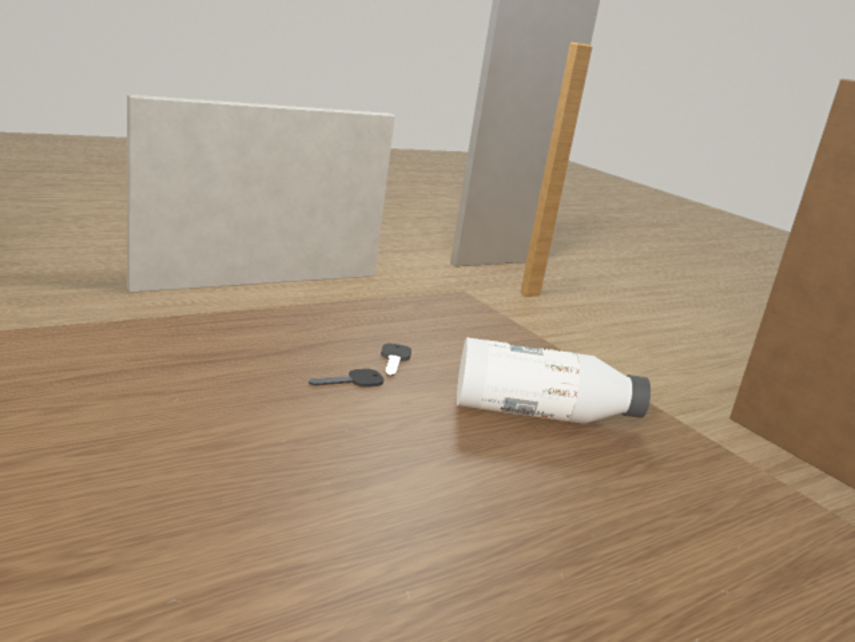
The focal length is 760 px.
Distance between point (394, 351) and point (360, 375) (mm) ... 56
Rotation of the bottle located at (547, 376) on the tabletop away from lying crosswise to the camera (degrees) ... 2
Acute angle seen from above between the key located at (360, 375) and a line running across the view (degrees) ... 26
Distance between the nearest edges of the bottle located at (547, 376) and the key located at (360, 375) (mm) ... 55
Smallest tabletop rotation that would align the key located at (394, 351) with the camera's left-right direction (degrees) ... 85
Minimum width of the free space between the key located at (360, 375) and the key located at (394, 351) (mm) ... 6
